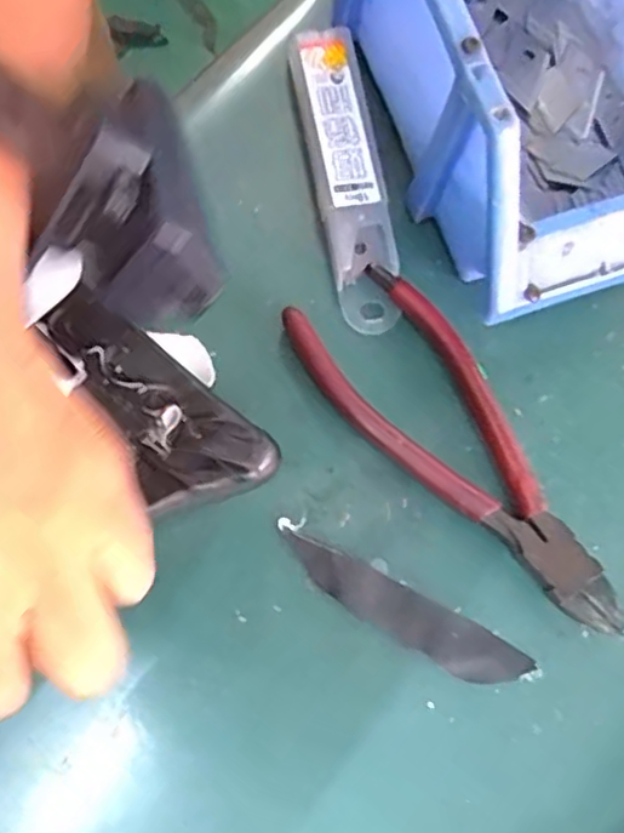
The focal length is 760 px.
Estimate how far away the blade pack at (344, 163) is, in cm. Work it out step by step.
Endpoints: (317, 30), (379, 336)
Actual span: about 12.4 cm
Span in the image = sqrt((379 - 317)^2 + (336 - 30)^2) = 312 px
Distance = focal length * actual span / span in the image = 760 * 12.4 / 312 = 30.2 cm
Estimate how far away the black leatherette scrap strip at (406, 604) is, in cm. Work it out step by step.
Endpoints: (278, 528), (523, 676)
Actual span: about 9.8 cm
Span in the image = sqrt((523 - 278)^2 + (676 - 528)^2) = 286 px
Distance = focal length * actual span / span in the image = 760 * 9.8 / 286 = 26.0 cm
